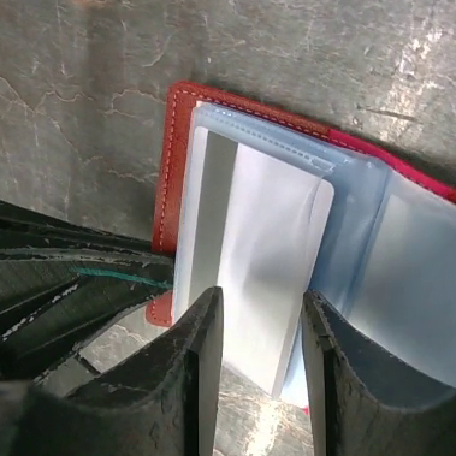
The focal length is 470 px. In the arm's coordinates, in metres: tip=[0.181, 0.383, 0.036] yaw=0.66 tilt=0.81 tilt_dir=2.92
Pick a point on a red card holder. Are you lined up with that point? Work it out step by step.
Red card holder: at (185, 94)
Where the gripper would land if lowered vertically: (269, 293)
Error right in the image ≈ -0.043 m
Error up in the image ≈ 0.062 m
Image right, in the arm's axes = (cos(yaw), sin(yaw)) = (cos(0.66), sin(0.66)) = (0.790, 0.613)
Image up, in the arm's axes = (-sin(yaw), cos(yaw)) = (-0.613, 0.790)
Move = error right × image right + error up × image up = -0.043 × (0.790, 0.613) + 0.062 × (-0.613, 0.790) = (-0.072, 0.023) m
Goal = tip + move = (0.181, 0.383) + (-0.072, 0.023) = (0.109, 0.406) m
Length of the move = √((-0.072)² + 0.023²) = 0.076 m
Lined up (within 0.02 m)? 0.076 ≥ 0.02, so no
